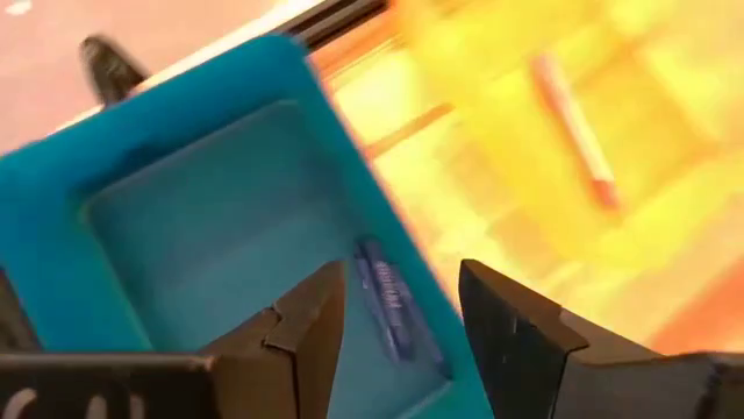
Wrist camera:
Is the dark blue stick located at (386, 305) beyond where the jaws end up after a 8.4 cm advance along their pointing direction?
Yes.
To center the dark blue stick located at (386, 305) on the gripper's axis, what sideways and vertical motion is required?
0.2 cm to the left, 9.3 cm down.
